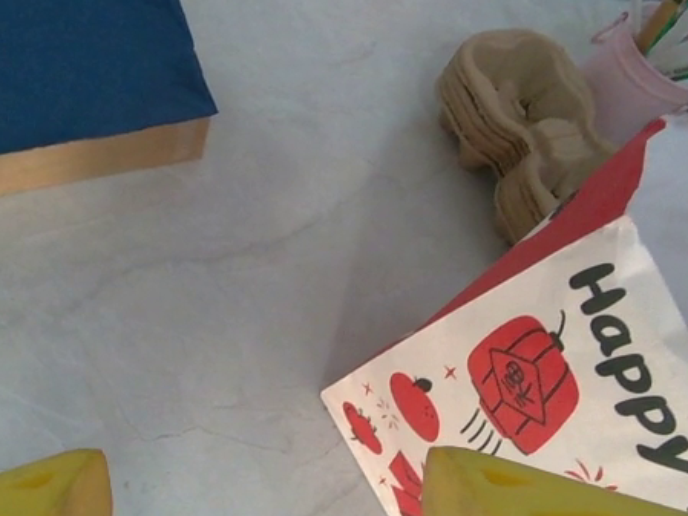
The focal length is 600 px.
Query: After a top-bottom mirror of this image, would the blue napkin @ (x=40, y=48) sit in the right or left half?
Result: left
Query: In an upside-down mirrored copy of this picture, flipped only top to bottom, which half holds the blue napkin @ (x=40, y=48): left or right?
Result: left
